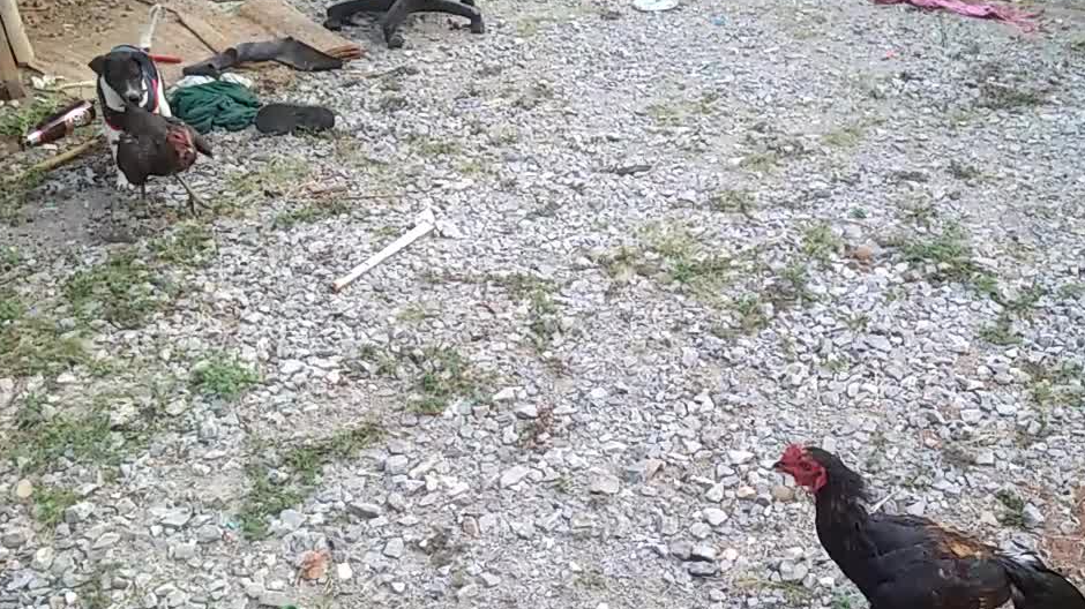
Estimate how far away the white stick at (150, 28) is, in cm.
739.3
